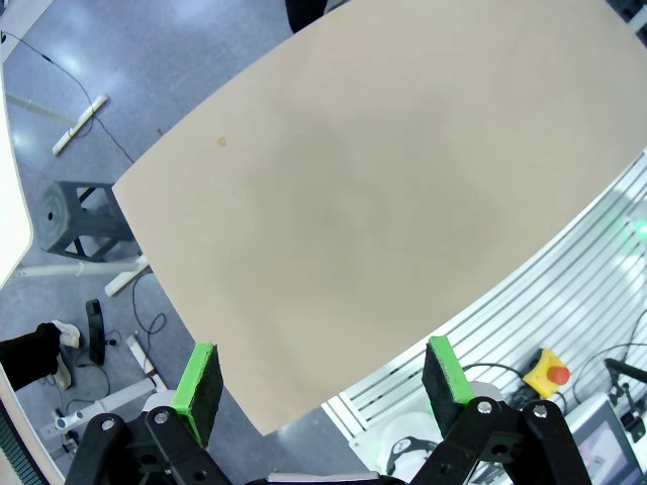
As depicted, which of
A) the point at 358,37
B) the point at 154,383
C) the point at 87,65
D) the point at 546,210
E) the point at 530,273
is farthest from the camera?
the point at 87,65

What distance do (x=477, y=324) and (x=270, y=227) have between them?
0.459 meters

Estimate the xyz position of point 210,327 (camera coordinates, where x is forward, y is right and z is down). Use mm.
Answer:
(644, -205, 144)

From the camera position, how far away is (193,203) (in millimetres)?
659

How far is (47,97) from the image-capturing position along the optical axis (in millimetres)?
1867

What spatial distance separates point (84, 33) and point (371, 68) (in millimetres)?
2427

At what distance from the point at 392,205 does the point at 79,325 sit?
76.12 inches

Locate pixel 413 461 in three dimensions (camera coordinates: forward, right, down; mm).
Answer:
(580, 168, 387)

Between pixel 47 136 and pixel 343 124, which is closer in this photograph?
pixel 343 124

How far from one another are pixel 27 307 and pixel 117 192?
6.308ft

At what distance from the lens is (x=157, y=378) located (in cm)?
157.7

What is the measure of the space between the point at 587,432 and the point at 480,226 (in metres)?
0.549

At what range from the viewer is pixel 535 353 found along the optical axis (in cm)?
67.7

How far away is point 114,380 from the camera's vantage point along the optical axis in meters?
1.676

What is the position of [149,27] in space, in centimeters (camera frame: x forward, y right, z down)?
(173.0, -103.0, -131.9)

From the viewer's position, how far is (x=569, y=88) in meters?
0.550

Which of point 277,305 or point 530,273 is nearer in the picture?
point 277,305

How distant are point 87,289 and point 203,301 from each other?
4.982ft

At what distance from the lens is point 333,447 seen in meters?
1.511

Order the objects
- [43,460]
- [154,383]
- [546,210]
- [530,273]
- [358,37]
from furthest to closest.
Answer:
[154,383] > [43,460] > [530,273] > [358,37] > [546,210]

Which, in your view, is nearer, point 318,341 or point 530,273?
point 318,341

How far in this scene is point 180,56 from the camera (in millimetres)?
1676

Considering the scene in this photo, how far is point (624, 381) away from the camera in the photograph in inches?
24.65
